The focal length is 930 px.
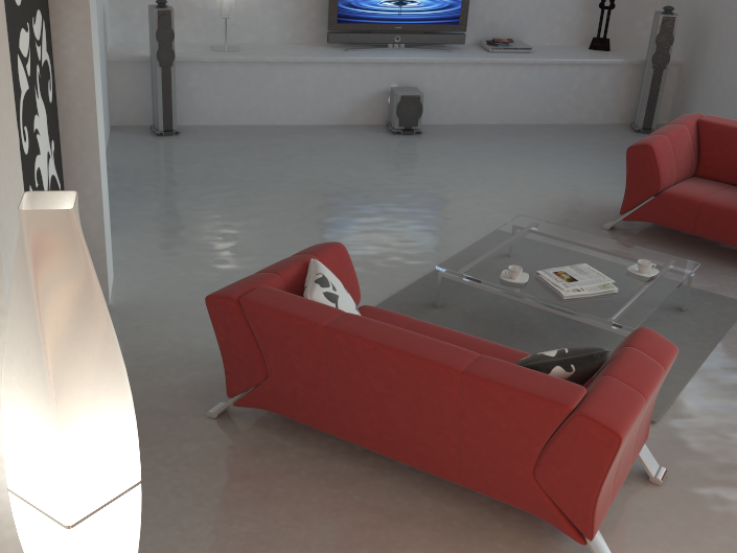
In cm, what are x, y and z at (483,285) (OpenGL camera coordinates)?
(64, -5, -527)

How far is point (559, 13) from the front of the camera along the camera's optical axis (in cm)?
951

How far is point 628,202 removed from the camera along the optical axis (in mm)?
6629

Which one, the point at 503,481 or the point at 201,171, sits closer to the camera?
the point at 503,481

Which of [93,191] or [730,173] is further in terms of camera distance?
[730,173]

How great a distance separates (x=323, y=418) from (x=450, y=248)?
2628 mm

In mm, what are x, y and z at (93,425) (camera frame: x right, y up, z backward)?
(-611, -332, -2019)

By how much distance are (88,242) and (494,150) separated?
4419 mm

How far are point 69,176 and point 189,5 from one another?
4.36m

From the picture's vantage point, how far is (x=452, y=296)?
564cm

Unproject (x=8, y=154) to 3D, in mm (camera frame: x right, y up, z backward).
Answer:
(-902, 307, -2276)

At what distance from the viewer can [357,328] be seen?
366cm

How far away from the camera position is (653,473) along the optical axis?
4.11 m

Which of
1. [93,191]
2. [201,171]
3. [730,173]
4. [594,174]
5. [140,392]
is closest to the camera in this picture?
[140,392]

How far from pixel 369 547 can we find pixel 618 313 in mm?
2054

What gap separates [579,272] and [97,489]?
373 cm

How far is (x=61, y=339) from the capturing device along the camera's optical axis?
6.26 ft

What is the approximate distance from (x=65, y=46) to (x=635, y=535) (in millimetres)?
3511

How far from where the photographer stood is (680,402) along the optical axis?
473 centimetres

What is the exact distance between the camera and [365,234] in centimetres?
647

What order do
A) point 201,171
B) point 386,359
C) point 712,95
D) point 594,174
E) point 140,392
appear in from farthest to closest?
point 712,95, point 594,174, point 201,171, point 140,392, point 386,359

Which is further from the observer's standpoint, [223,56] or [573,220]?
[223,56]

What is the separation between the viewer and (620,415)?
3.28 metres
